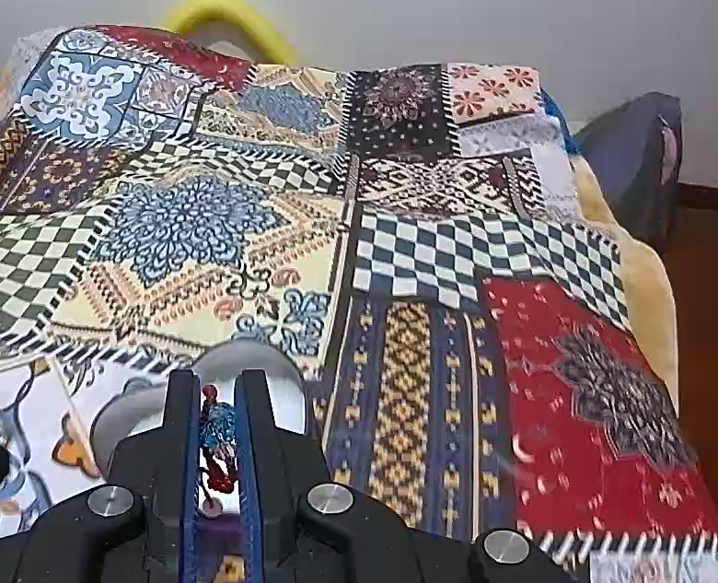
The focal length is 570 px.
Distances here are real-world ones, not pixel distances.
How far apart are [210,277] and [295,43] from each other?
3.891 ft

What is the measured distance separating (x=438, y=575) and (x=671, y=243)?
5.538 feet

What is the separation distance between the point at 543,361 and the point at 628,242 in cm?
26.2

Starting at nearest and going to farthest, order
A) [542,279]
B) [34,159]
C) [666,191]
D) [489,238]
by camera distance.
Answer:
[542,279] → [489,238] → [34,159] → [666,191]

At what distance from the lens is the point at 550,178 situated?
0.616 meters

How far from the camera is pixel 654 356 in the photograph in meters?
0.441

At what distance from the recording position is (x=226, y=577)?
0.677 feet

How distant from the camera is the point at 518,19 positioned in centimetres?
128.7

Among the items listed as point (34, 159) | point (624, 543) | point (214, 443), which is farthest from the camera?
point (34, 159)

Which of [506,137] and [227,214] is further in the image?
[506,137]

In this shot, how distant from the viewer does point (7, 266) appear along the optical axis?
33.9 cm

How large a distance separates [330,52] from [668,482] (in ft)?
4.369

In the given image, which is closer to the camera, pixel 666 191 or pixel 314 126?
pixel 314 126

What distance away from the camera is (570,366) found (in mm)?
304

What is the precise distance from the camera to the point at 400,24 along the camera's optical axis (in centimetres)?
130.9

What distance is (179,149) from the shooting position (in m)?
0.573

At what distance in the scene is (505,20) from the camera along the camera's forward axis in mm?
1291

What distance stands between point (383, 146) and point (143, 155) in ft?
0.965

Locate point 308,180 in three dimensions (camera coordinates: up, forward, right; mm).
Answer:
(113, 574, -50)

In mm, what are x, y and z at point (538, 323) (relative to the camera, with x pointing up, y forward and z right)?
(-21, 345, 114)

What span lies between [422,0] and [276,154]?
0.916 m

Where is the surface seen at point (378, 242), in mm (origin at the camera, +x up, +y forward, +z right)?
(32, 381, 14)

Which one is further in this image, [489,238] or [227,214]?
[489,238]
